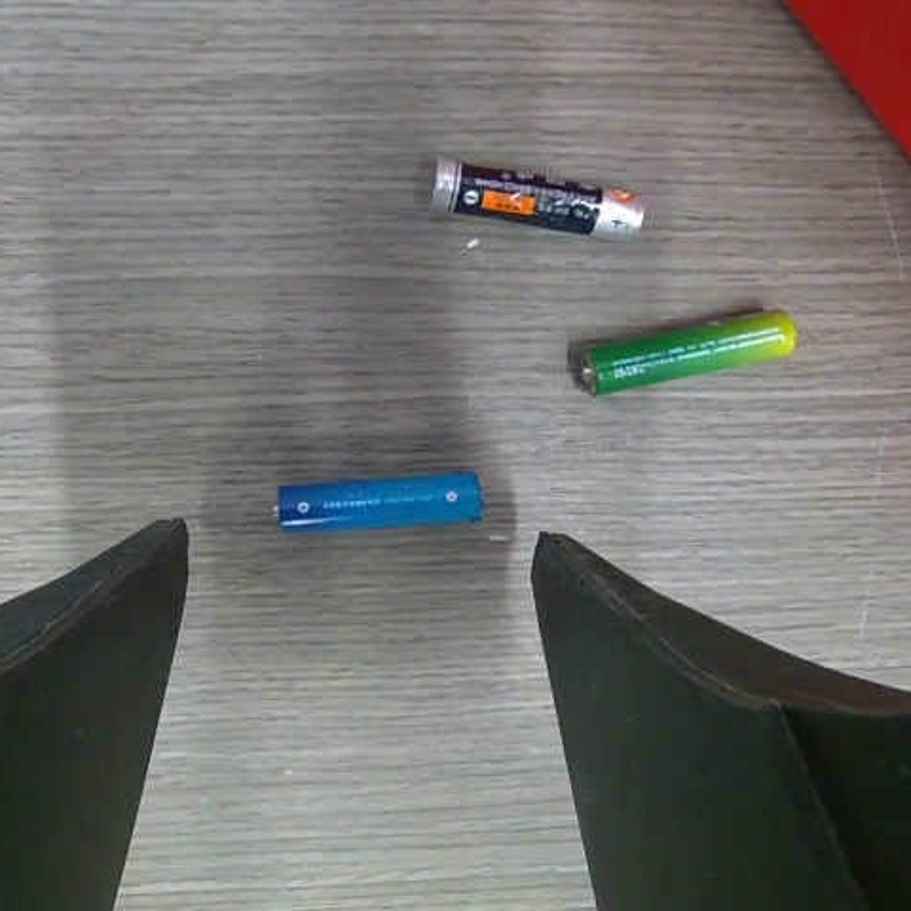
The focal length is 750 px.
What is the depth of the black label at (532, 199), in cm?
14.7
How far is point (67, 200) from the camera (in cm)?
14.9
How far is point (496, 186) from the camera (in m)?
0.144
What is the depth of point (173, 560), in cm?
14.3
